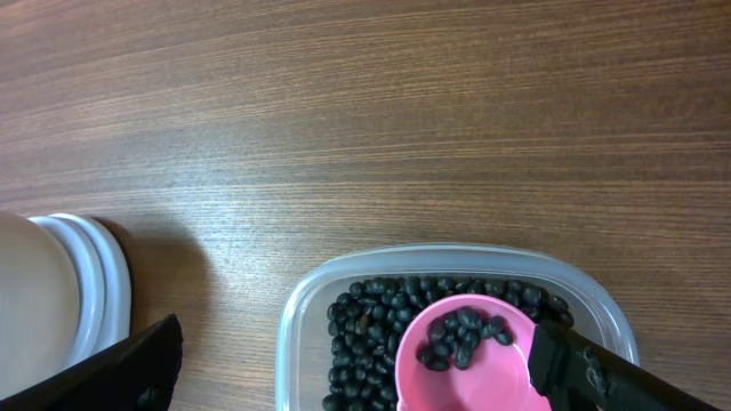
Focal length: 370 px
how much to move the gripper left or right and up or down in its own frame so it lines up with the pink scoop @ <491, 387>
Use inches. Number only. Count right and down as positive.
(+2.7, +3.8)
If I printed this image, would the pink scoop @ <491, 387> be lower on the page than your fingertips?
yes
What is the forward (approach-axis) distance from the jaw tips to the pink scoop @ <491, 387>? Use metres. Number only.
0.065
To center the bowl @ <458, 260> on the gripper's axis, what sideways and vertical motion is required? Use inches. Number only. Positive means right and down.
(+1.7, +0.9)
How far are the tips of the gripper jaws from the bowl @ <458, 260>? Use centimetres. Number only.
8.7
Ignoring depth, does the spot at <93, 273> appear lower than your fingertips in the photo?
no
